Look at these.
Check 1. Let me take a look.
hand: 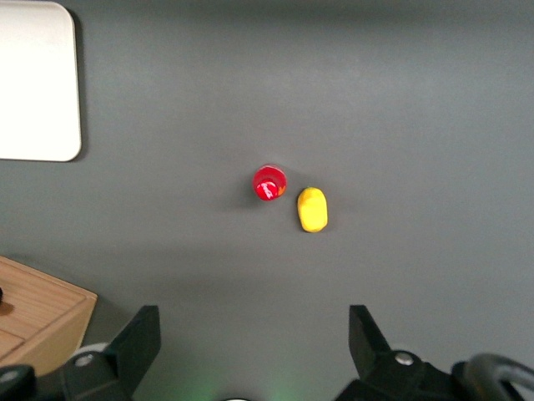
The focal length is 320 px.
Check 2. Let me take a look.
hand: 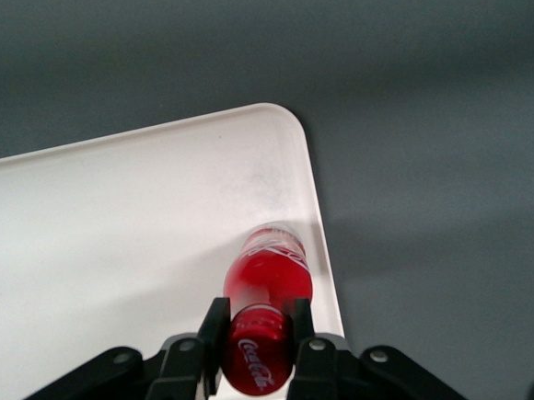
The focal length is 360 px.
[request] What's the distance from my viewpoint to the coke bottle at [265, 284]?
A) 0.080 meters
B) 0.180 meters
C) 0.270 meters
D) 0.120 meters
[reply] B)
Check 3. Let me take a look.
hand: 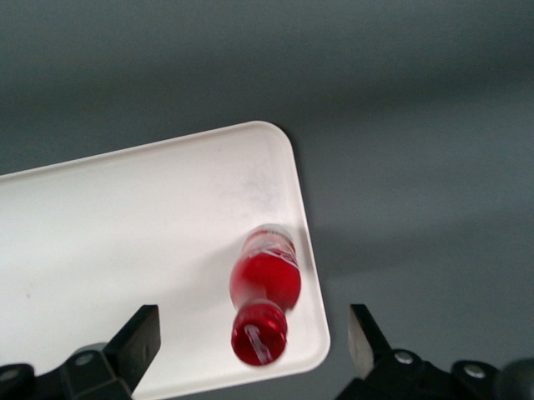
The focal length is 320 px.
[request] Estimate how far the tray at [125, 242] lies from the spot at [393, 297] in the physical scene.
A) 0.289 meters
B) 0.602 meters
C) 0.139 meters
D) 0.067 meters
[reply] A)
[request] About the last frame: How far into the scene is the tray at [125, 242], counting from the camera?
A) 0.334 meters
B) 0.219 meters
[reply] A)
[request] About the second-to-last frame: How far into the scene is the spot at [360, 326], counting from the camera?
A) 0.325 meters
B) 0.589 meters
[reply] A)
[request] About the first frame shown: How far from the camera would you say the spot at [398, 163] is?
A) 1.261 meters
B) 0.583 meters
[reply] B)
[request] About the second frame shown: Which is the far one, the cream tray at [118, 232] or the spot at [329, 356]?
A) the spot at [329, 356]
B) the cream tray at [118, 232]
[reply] B)
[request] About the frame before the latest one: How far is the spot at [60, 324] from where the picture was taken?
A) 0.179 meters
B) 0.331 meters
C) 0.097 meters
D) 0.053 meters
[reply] B)
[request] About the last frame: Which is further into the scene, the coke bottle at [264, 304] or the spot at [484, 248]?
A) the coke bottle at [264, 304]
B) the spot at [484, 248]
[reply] B)
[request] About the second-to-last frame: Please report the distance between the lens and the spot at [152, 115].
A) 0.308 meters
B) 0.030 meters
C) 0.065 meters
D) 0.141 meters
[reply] A)
